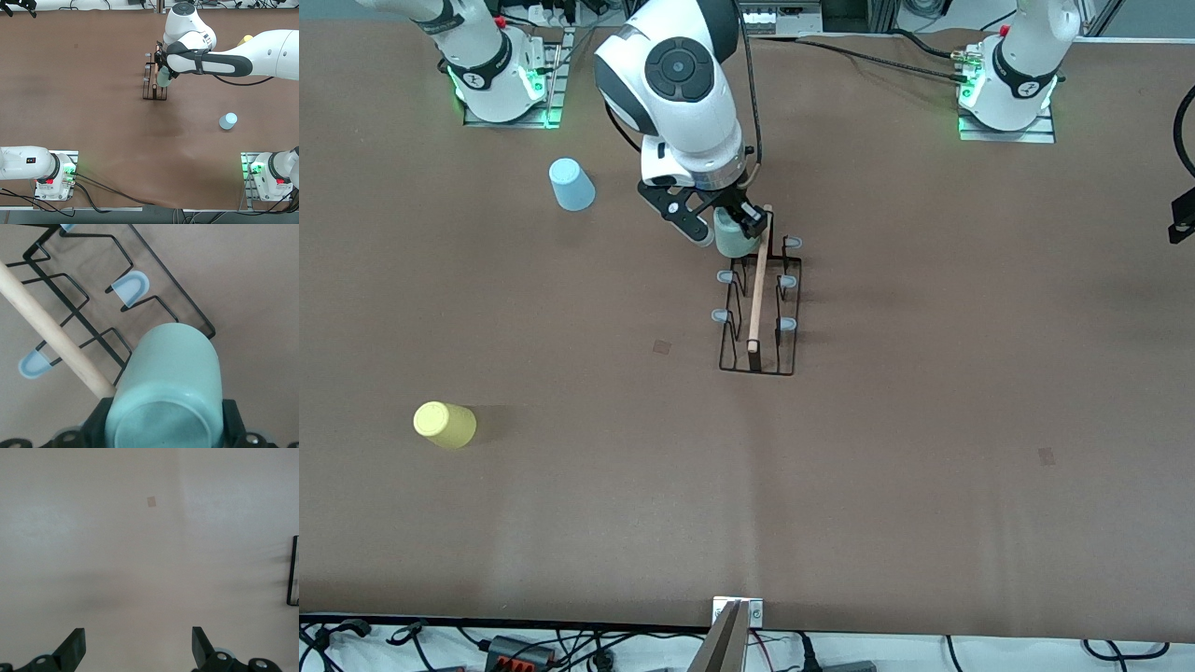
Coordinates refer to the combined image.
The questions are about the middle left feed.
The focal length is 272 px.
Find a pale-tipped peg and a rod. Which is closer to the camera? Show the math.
Pale-tipped peg: pixel (132, 288), depth ≈ 19.6 cm
Rod: pixel (29, 316), depth ≈ 17.4 cm
Compare the depths: 17.4 < 19.6
Closer: rod
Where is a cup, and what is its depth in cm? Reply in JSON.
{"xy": [169, 404], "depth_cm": 11.6}
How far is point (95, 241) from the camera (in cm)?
33.1
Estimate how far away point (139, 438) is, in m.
0.12
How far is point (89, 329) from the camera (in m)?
0.36
